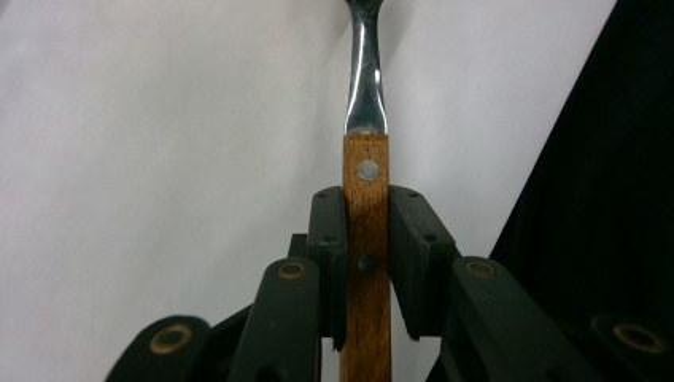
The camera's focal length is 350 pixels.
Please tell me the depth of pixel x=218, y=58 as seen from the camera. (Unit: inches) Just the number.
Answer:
5.2
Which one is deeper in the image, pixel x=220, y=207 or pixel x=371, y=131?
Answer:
pixel x=220, y=207
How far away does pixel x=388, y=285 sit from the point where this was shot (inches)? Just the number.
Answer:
3.4
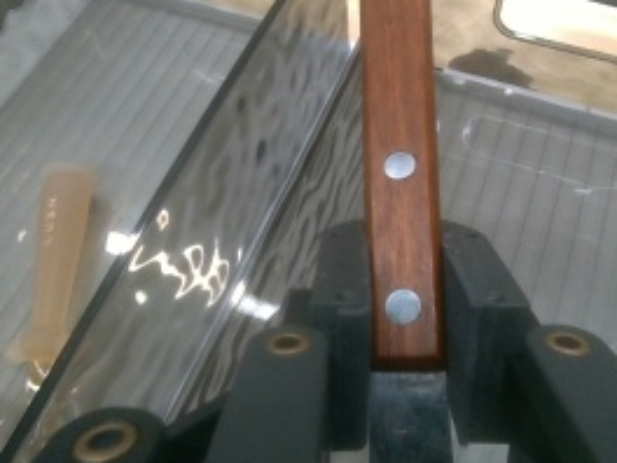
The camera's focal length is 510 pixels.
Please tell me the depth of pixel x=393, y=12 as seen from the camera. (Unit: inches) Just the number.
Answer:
3.8
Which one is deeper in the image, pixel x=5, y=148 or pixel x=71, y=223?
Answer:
pixel x=5, y=148
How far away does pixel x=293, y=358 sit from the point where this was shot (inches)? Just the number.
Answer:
2.6
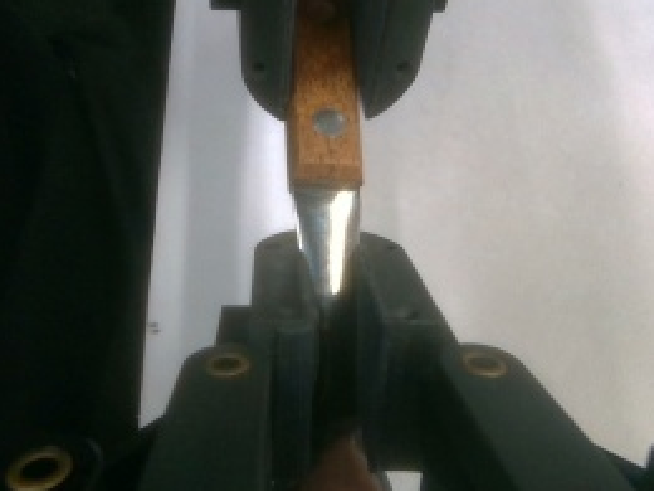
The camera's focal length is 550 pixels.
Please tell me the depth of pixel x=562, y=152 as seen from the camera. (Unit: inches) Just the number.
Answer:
7.1
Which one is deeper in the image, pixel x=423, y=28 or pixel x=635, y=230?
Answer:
pixel x=635, y=230
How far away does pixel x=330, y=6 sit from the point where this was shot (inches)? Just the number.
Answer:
3.5
